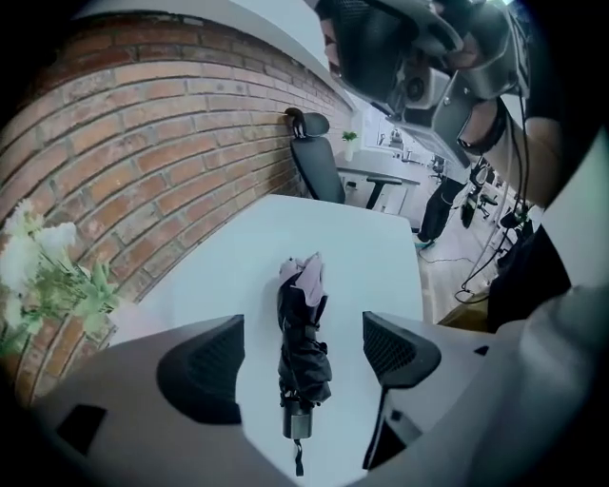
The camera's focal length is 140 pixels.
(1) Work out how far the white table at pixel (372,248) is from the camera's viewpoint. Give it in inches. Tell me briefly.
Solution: Its depth is about 14.2 inches.
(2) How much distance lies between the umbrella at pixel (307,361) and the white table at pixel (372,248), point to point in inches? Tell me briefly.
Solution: Roughly 12.2 inches.
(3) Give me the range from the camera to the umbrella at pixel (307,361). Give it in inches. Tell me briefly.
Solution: Around 5.5 inches.
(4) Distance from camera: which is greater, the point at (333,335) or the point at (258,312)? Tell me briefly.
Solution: The point at (258,312) is the more distant one.
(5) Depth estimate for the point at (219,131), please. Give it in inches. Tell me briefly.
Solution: Around 13.6 inches.
